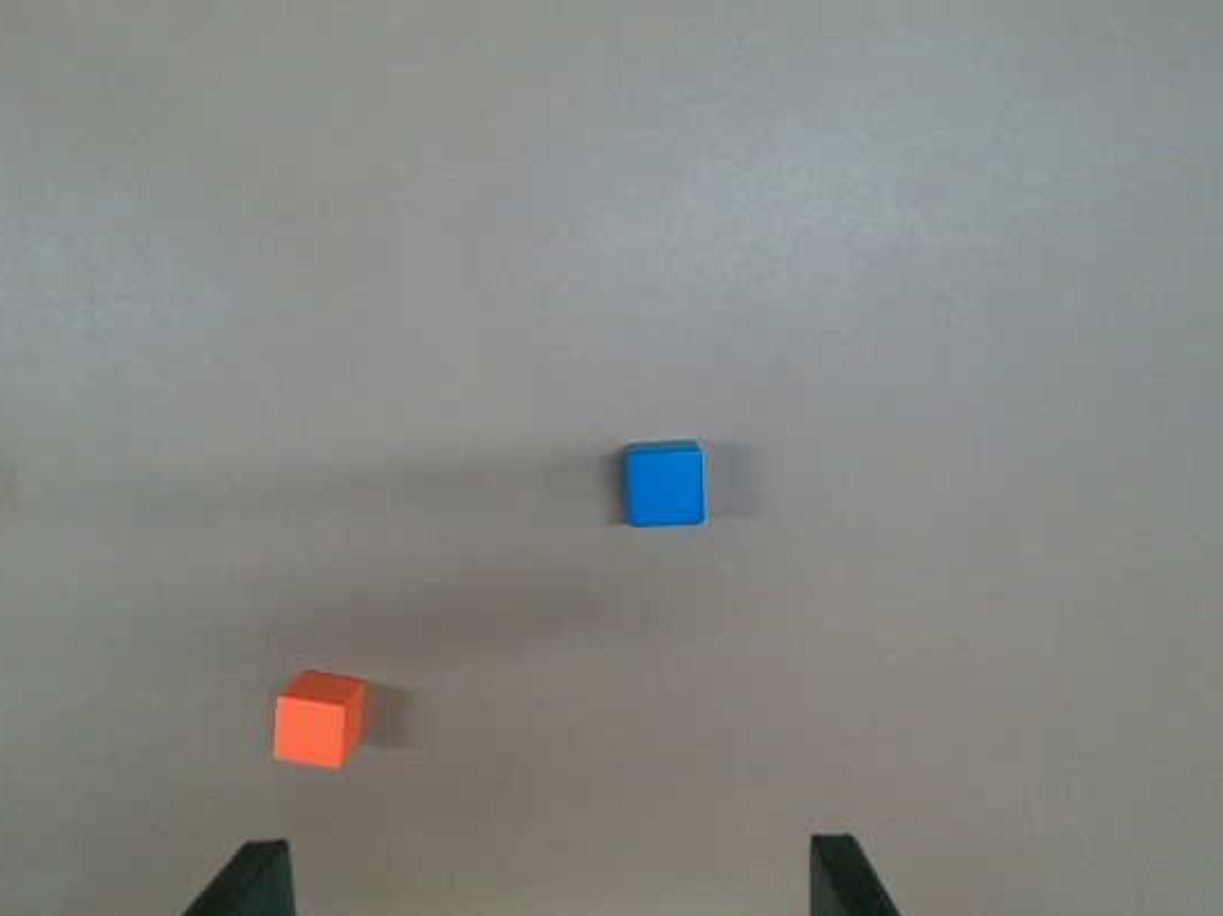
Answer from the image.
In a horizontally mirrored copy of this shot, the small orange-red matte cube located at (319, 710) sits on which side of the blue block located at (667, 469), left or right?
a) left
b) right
b

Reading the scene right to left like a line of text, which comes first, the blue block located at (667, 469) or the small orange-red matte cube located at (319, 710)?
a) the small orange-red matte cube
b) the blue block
b

